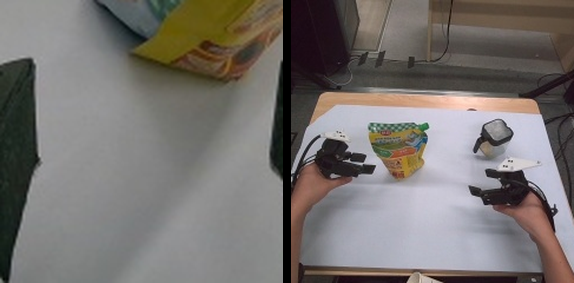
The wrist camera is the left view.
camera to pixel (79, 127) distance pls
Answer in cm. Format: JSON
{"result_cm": 17}

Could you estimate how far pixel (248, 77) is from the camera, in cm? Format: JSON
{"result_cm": 20}

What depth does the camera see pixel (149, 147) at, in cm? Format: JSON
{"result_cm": 17}

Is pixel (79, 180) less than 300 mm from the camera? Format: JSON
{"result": true}

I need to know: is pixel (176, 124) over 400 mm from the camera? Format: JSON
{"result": false}

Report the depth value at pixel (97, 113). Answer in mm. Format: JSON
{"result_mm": 172}

